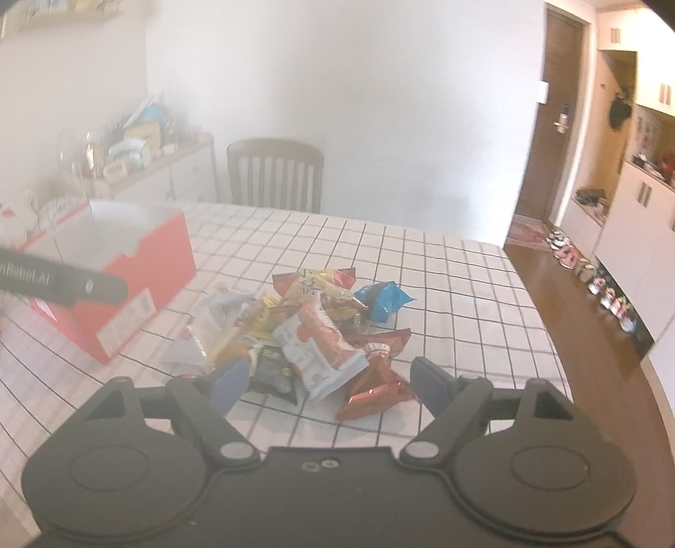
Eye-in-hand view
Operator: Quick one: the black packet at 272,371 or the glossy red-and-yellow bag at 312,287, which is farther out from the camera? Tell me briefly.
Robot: The glossy red-and-yellow bag.
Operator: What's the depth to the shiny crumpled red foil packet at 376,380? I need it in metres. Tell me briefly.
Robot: Around 0.263m.
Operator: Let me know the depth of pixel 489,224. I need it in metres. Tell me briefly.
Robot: It's roughly 1.145m from the lens.
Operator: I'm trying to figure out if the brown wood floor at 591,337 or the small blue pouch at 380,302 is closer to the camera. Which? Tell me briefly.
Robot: the small blue pouch
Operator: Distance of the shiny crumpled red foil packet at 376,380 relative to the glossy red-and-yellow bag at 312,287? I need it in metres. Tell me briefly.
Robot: It's about 0.118m.
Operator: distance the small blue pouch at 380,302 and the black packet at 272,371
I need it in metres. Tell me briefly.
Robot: Looks like 0.141m.
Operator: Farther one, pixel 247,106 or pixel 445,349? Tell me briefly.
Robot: Pixel 247,106 is more distant.
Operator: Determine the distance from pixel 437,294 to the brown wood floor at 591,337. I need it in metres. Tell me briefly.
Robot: Straight line: 1.678m.
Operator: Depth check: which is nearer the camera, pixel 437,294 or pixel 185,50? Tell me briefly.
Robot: It looks like pixel 437,294 is nearer.
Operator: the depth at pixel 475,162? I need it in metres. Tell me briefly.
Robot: I'd say 1.011m.
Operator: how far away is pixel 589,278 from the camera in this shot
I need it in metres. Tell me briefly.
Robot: About 1.712m from the camera.
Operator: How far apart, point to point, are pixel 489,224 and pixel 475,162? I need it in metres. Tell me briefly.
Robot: My estimate is 0.272m.
